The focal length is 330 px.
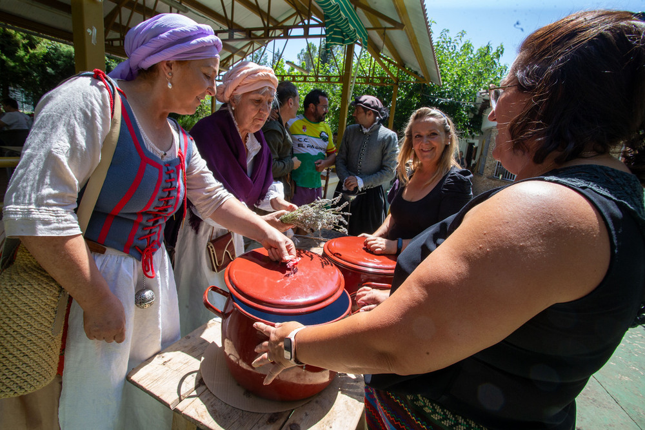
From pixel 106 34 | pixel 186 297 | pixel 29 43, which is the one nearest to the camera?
pixel 186 297

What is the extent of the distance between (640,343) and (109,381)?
187 inches

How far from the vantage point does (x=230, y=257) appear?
204 cm

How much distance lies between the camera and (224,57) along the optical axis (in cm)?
984

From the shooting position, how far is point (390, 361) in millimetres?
732

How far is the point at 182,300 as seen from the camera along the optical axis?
2070mm

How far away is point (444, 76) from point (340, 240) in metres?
15.6

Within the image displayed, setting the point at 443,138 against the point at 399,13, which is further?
the point at 399,13

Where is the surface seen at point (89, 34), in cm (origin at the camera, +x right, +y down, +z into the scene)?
(-164, -127, 231)

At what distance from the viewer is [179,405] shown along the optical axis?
3.98 feet

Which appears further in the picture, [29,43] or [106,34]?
[29,43]

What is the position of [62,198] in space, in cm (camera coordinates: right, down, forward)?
(-77, -5, 98)

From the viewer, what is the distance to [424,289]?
0.66 metres

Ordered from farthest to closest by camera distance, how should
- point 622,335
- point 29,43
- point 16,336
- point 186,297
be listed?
1. point 29,43
2. point 186,297
3. point 16,336
4. point 622,335

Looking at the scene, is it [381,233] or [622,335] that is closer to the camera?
[622,335]

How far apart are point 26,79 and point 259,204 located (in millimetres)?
18720

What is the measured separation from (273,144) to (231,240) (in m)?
1.38

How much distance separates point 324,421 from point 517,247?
40.1 inches

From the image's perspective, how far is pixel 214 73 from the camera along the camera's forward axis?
139 centimetres

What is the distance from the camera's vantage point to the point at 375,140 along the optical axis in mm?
3828

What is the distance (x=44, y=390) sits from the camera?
1.29 m

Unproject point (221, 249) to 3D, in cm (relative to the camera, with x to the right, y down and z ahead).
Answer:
(-61, 21, 197)

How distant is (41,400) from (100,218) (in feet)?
2.60
